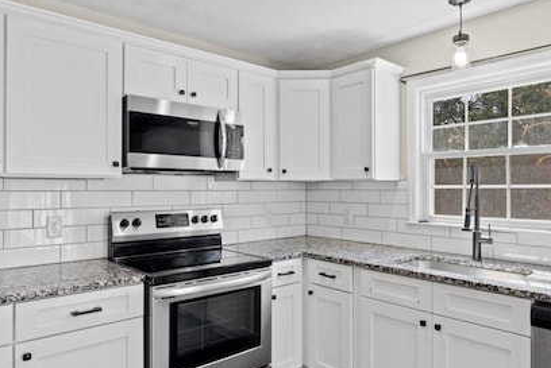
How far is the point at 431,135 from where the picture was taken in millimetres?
2956

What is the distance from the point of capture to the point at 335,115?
3110 mm

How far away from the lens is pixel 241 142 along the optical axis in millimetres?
2843

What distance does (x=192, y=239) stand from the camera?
9.59ft

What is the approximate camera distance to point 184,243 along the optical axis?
2.88 meters

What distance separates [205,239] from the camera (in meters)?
3.01

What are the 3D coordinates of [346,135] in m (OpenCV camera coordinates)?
(0.51, -0.35, 3.03)

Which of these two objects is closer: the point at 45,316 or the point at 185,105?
the point at 45,316

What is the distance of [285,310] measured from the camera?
2.73 m

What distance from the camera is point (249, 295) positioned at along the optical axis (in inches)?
97.8

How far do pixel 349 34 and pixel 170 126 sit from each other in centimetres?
136

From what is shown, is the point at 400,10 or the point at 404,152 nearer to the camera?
the point at 400,10

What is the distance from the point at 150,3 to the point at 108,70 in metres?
0.46

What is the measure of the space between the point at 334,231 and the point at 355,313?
103cm

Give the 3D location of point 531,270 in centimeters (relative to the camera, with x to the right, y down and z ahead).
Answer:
(136, 46, 219)

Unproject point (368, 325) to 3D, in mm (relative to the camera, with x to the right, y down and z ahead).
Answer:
(541, 826, 2433)

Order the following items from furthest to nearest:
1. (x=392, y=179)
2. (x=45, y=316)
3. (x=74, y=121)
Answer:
(x=392, y=179) > (x=74, y=121) > (x=45, y=316)

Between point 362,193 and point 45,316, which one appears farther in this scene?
point 362,193

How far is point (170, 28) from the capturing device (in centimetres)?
284

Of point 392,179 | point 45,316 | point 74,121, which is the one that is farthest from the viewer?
point 392,179

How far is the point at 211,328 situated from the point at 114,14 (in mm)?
1956

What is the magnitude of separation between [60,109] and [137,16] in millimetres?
821

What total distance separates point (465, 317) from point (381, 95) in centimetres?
157
